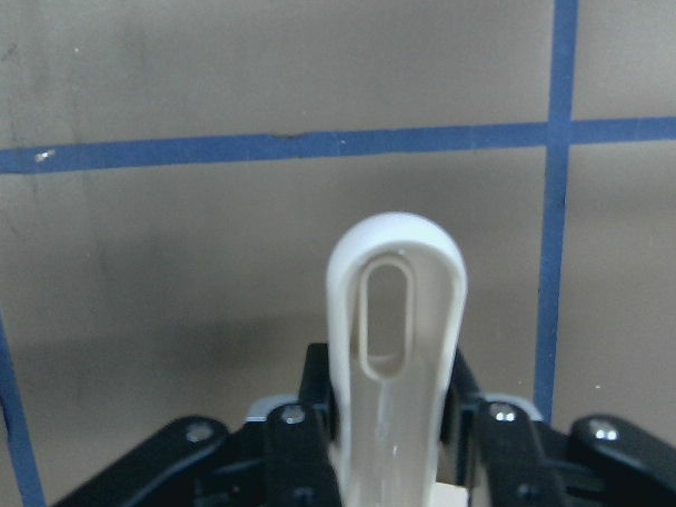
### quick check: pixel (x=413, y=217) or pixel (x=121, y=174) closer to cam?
pixel (x=413, y=217)

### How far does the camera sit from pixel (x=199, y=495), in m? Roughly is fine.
0.10 m

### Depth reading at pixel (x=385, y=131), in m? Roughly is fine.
0.20 m

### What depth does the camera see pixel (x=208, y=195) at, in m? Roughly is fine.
0.20 m

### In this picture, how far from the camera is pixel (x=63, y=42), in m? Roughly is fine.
0.18 m

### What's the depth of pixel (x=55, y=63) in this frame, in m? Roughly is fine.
0.19 m

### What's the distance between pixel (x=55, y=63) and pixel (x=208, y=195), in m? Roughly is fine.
0.07 m

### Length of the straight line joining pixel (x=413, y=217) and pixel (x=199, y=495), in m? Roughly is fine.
0.08 m

